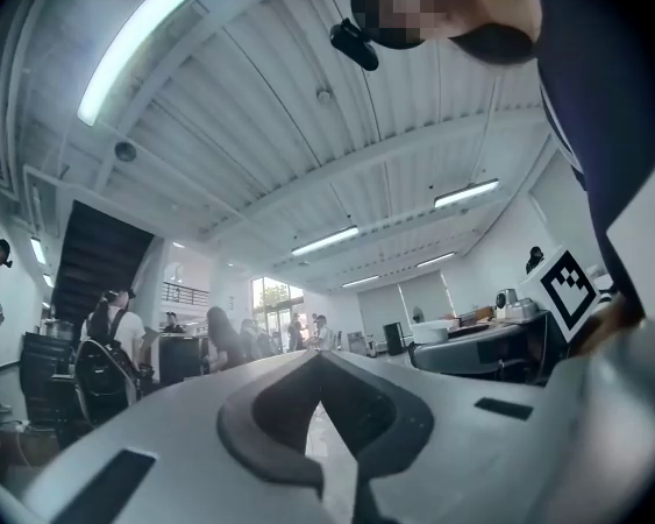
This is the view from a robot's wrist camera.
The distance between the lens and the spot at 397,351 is 527 cm.
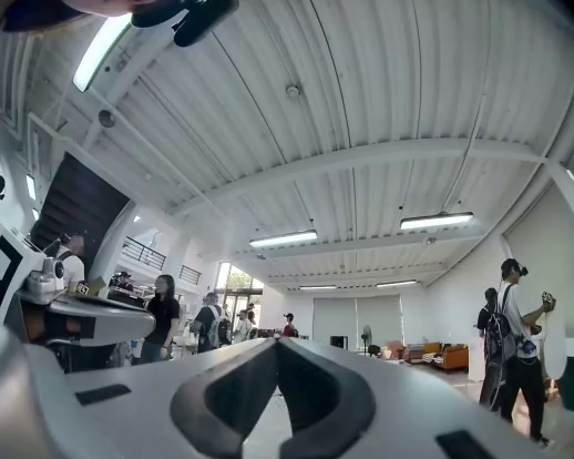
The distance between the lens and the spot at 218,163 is 199 cm.
